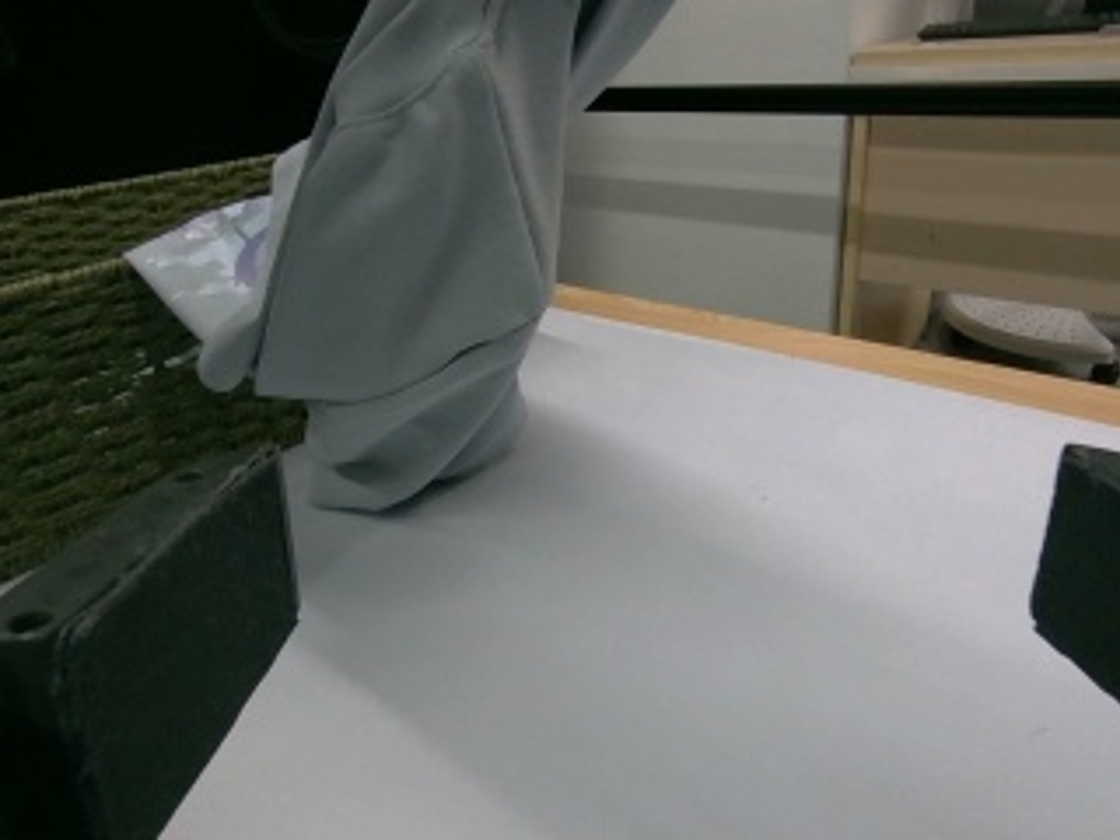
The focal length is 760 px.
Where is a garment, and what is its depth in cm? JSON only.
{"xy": [418, 246], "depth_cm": 27.1}
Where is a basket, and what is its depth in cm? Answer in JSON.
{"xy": [8, 400], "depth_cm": 31.3}
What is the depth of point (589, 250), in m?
1.770
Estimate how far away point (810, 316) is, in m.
1.527
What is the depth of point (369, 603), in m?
0.294
